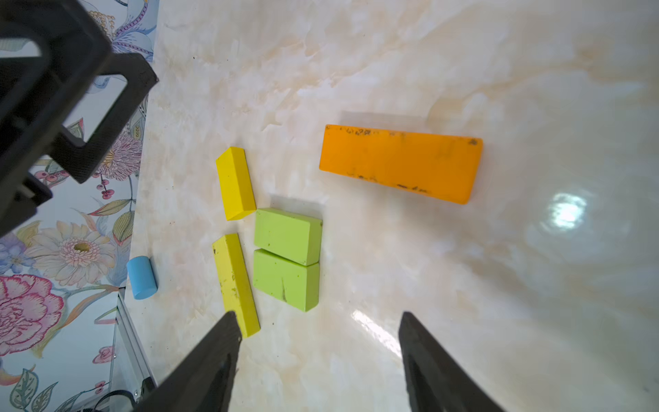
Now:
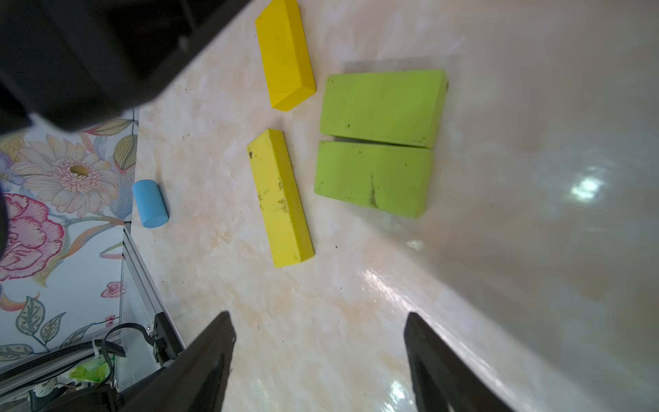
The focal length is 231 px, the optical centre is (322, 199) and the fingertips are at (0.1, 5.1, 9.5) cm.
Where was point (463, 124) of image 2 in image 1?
[333, 247]
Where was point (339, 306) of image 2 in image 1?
[277, 370]
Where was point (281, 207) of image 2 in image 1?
[234, 294]
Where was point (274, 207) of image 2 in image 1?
[230, 293]
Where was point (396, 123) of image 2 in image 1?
[292, 248]
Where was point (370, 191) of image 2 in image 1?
[282, 290]
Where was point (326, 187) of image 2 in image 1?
[259, 283]
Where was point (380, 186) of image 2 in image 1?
[287, 288]
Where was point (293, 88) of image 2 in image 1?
[238, 211]
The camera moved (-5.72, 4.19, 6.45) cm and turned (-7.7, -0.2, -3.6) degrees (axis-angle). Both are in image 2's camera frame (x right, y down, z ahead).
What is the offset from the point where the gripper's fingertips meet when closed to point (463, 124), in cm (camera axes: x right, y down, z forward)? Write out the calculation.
In image 1: (333, 247)
Lens distortion: small
With the camera's turn undone = (333, 247) rotated by (7.7, 0.2, 3.6) degrees = (332, 216)
Shift in x = 332 - 463 = -131 px
Pixels from centre = 332 - 322 = 10 px
Depth = (focal length * move right - pixels from centre * move ahead) / shift = (231 * (-5.72) - 10 * 6.45) / (-131) = (-1321.32 - 64.5) / (-131) = -1385.82 / (-131) = 10.6 cm
Right of the camera ~ 6.5 cm
Down from the camera ~ -3.2 cm
From the fingertips = (right, down, depth) - fingertips = (6.5, -3.2, 10.6) - (0.1, 5.1, 9.5) = (6.4, -8.3, 1.1) cm
If I closed now, would that point be between the fingertips? no
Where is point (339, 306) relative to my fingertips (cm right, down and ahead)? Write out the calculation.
In image 1: (277, 370)
Lens distortion: small
With the camera's turn undone = (277, 370) rotated by (7.7, 0.2, 3.6) degrees = (273, 323)
Shift in x = 273 - 339 = -66 px
Pixels from centre = 273 - 322 = -49 px
Depth = (focal length * move right - pixels from centre * move ahead) / shift = (231 * (-5.72) - (-49) * 6.45) / (-66) = (-1321.32 - (-316.05)) / (-66) = -1005.27 / (-66) = 15.2 cm
Right of the camera ~ 1.1 cm
Down from the camera ~ 6.6 cm
From the fingertips = (right, down, depth) - fingertips = (1.1, 6.6, 15.2) - (0.1, 5.1, 9.5) = (1.0, 1.5, 5.7) cm
If I closed now, would that point be between the fingertips? no
